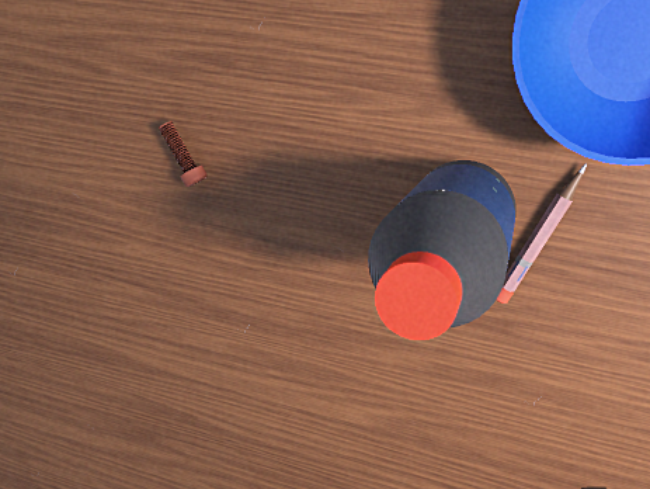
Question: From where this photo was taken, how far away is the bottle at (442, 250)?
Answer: approximately 22.3 cm

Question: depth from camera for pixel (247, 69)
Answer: approximately 35.7 cm

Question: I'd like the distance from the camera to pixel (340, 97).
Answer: approximately 34.3 cm

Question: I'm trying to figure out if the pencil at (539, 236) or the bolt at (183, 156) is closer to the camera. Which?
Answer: the pencil

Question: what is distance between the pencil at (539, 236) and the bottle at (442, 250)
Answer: approximately 12.0 cm

